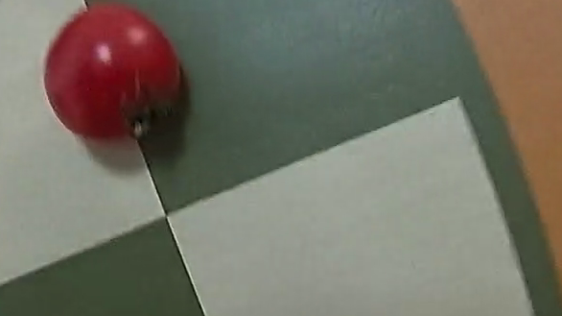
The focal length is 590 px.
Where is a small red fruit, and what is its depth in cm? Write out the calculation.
Location: (114, 71)
Edge pixels: (63, 124), (155, 25)
Apparent size = √((155 − 63)² + (124 − 25)²) = 135 px
Actual size ≈ 3.1 cm
Distance from the camera = focal length × actual size ÷ apparent size = 590 × 3.1 ÷ 135 = 13.5 cm
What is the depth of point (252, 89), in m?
0.138
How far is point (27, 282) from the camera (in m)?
0.156
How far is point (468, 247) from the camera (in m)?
0.127
